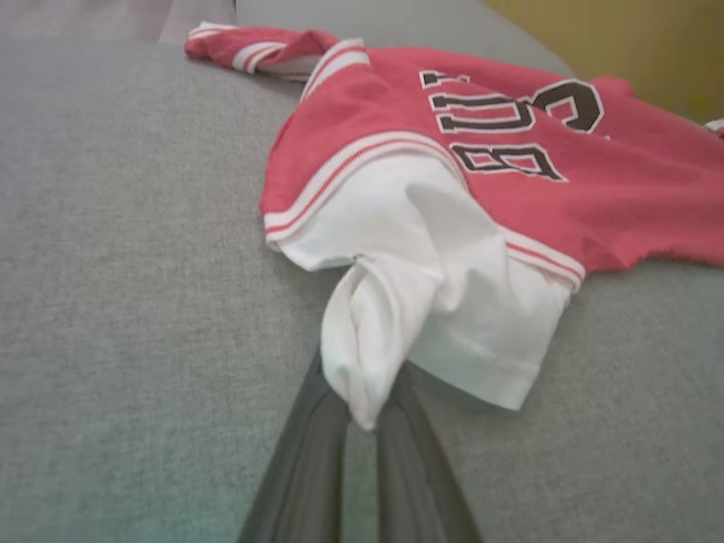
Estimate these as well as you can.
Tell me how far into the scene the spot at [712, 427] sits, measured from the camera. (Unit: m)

Around 0.140 m.

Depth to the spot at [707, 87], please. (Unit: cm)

Around 61.4 cm.

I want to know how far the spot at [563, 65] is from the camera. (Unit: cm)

Around 67.7 cm.

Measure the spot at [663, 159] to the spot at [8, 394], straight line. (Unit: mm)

Around 339 mm.

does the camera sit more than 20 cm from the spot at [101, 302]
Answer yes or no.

No.

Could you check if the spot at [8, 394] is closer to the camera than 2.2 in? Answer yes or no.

No.

